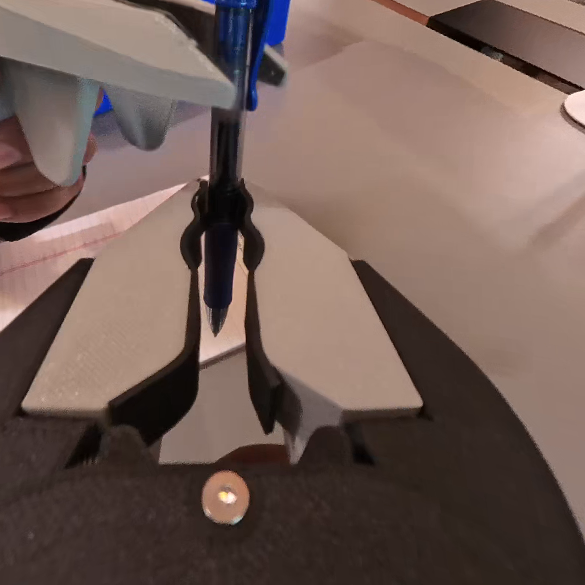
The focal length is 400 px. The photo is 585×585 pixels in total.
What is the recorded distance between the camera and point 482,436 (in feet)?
0.233

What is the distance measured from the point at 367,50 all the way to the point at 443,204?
0.717 ft

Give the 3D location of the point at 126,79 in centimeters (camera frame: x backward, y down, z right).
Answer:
(-8.4, -5.1, -3.9)

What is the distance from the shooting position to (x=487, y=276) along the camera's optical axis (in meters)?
0.257

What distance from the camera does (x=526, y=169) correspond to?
310 millimetres

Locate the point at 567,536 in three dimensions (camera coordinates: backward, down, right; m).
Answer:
(-0.063, 0.029, 0.033)

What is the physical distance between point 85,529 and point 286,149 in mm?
291

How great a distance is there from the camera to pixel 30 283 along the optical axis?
0.736 feet

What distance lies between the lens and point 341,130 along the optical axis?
320 millimetres

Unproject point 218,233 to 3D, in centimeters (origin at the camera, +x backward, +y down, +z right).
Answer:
(-12.6, -2.0, -2.4)

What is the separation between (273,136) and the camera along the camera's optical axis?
0.311 meters

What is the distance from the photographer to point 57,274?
0.230m

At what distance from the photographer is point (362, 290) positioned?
0.301 feet

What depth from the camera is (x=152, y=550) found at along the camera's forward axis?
1.93 inches
